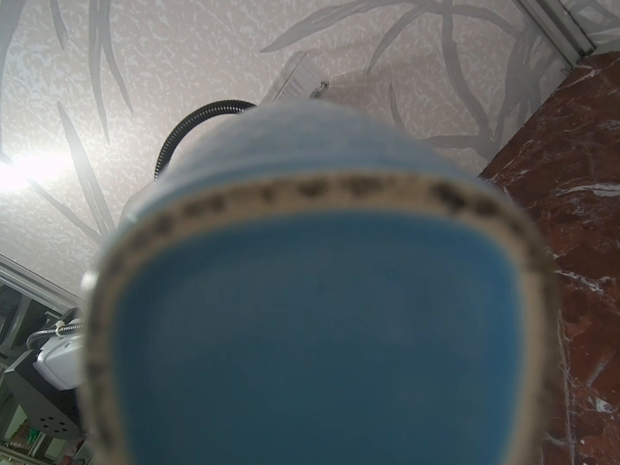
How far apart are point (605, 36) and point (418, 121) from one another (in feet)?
0.981

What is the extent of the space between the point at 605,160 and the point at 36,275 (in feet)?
3.497

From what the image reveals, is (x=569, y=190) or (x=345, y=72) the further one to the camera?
(x=345, y=72)

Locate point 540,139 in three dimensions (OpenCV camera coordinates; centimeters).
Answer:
(36.8, -13.8, 47.6)

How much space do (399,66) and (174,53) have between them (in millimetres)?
413

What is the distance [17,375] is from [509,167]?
2.341 ft

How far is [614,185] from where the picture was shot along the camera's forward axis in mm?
343

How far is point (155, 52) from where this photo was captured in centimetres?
53.0

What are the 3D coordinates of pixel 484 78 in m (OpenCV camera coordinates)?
(0.328, -0.271, 0.560)

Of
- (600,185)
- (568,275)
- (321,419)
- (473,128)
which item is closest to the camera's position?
(321,419)

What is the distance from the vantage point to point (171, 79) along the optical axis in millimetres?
547

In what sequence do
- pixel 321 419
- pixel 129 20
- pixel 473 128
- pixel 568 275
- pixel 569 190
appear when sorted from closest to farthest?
pixel 321 419
pixel 568 275
pixel 569 190
pixel 129 20
pixel 473 128

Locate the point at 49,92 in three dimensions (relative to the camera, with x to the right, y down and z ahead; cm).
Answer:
(-48.9, -24.6, 54.6)

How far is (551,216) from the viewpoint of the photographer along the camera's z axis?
38.9 cm

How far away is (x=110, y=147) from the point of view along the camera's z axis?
0.586 meters

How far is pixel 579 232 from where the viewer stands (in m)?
0.347

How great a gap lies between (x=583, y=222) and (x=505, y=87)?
0.332 metres

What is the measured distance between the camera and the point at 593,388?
0.264 m

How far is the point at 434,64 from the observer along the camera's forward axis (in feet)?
1.807

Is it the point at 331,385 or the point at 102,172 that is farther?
the point at 102,172

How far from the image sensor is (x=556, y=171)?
0.419 m

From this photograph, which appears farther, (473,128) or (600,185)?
(473,128)

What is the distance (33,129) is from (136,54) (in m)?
0.255
